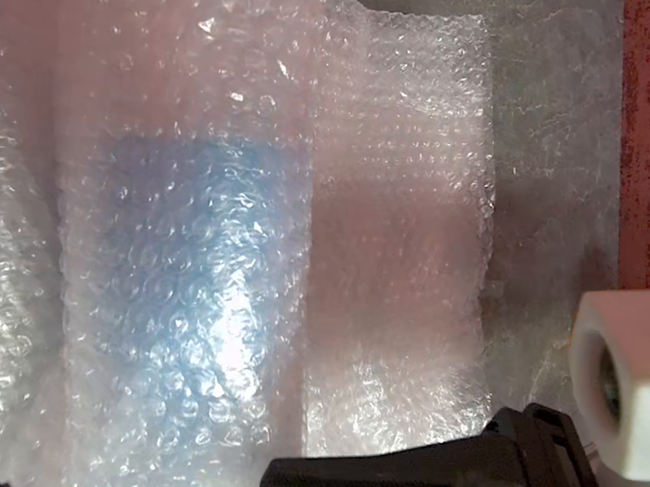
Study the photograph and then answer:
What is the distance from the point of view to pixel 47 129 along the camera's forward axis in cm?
19.7

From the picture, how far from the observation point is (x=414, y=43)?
361 mm

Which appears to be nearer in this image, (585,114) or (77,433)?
(77,433)

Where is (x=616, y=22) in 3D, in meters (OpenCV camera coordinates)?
(0.349, -0.257, 0.722)

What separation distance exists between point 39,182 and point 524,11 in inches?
19.45

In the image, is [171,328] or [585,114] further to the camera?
[585,114]

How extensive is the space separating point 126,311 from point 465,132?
288 mm

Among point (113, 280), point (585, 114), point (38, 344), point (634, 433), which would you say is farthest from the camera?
point (585, 114)

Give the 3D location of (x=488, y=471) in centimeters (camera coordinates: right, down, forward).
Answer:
(4.9, 6.6, 19.0)

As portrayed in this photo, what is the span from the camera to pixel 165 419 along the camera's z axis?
0.625ft

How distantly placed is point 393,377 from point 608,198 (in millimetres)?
472

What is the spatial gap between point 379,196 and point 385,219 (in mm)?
14

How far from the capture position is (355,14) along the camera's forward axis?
0.325 meters

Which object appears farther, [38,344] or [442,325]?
[442,325]

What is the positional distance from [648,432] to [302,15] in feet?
0.473

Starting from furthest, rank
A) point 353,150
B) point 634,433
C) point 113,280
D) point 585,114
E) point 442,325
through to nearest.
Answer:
point 585,114, point 442,325, point 353,150, point 113,280, point 634,433

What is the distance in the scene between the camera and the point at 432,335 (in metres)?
0.393

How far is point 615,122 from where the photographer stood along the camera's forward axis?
2.383ft

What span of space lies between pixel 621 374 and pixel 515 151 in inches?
17.04

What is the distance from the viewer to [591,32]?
2.185 feet

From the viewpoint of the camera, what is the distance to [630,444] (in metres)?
0.137

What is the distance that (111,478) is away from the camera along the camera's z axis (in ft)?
0.636

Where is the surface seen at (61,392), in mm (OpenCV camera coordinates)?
(-109, 57, 216)
